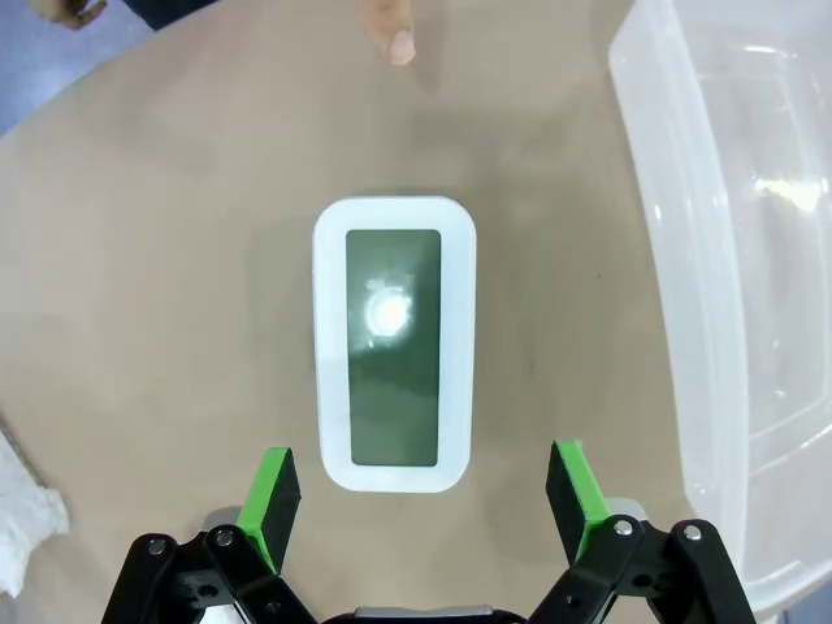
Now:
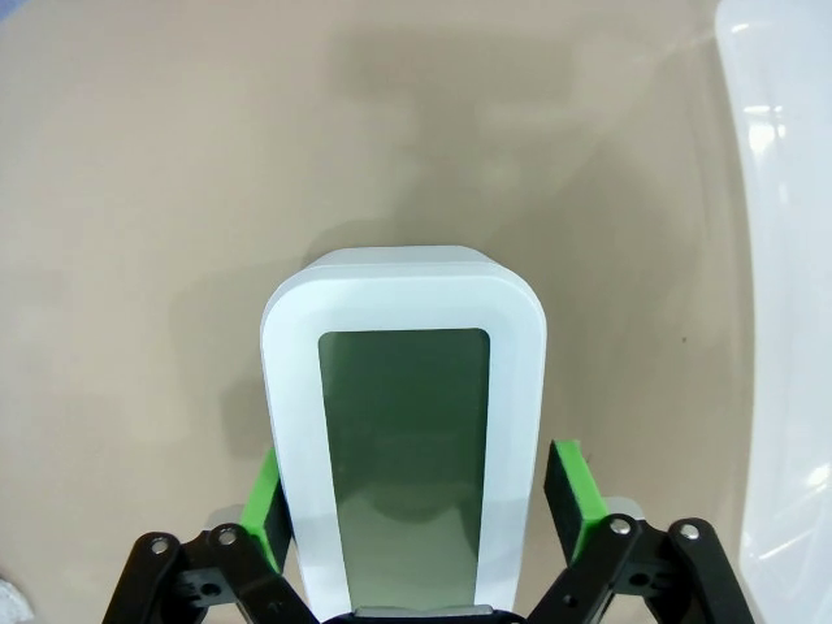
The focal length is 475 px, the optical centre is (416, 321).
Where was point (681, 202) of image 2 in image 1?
[588, 179]
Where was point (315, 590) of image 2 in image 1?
[326, 428]
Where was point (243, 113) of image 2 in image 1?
[304, 123]
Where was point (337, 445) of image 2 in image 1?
[351, 303]
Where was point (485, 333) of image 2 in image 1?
[438, 233]
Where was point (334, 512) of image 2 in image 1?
[345, 355]
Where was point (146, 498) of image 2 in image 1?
[202, 393]
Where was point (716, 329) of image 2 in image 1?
[627, 271]
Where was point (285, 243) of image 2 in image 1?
[326, 202]
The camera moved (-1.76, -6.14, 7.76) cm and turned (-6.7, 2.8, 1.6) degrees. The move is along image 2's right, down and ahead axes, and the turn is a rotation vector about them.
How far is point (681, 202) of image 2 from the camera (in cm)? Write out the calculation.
In image 1: (588, 179)
Lens distortion: too large to triangulate
Estimated depth ≈ 14.7 cm
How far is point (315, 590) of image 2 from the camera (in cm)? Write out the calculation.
In image 1: (326, 428)
Lens distortion: too large to triangulate
Estimated depth ≈ 13.3 cm
